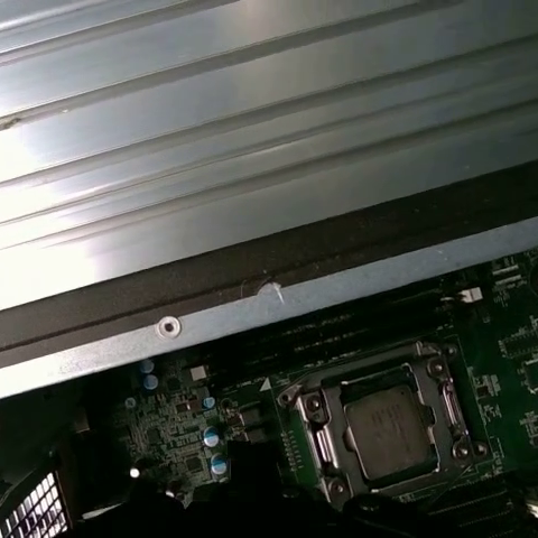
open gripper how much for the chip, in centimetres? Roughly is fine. Something like 4 centimetres.
